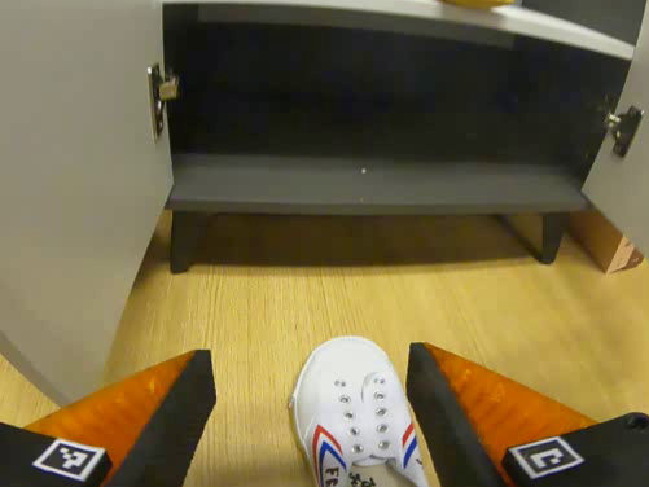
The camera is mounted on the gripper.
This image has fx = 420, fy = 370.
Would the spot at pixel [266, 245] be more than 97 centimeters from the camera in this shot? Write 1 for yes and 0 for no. 0
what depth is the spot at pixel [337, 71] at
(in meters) 0.566 meters
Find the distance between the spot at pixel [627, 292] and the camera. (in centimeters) 49.7 centimeters
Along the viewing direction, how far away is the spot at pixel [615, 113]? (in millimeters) 354 millimeters
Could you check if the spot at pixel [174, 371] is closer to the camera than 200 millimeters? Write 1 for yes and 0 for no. 1
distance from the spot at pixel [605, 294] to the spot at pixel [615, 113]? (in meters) 0.290 meters
